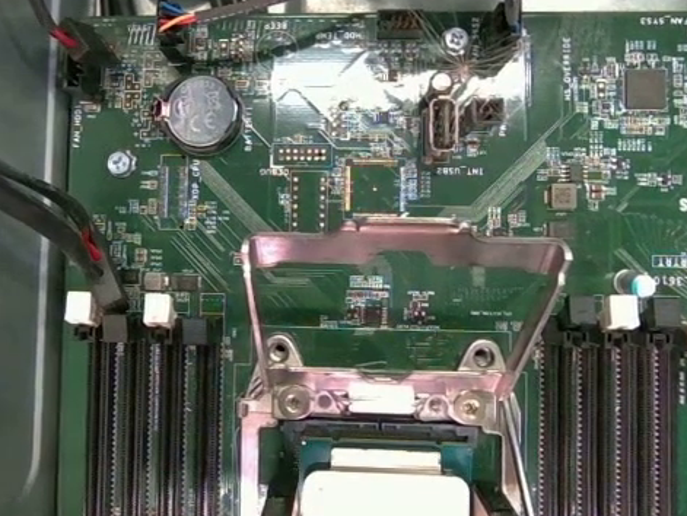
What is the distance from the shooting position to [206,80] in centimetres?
15.7

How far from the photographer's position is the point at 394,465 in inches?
5.96

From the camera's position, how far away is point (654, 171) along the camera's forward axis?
0.16m

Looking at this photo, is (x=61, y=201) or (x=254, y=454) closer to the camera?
(x=61, y=201)

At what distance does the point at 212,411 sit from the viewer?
0.519 ft

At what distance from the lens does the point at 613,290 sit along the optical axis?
0.530 ft

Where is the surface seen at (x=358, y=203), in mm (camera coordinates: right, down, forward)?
(4, -15, 161)

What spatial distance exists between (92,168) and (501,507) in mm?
139

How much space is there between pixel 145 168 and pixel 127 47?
0.04 meters

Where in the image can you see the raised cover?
(403, 245)

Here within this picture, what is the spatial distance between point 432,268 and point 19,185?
0.339 feet

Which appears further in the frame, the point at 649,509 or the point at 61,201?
the point at 649,509

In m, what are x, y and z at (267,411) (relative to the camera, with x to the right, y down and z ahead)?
(-0.021, 0.042, 0.158)

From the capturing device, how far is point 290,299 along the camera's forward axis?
0.527 feet

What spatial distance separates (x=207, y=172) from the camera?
161 mm

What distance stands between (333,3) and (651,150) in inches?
3.95

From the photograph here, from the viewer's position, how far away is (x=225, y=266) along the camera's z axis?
161mm

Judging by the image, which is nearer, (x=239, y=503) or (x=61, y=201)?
(x=61, y=201)
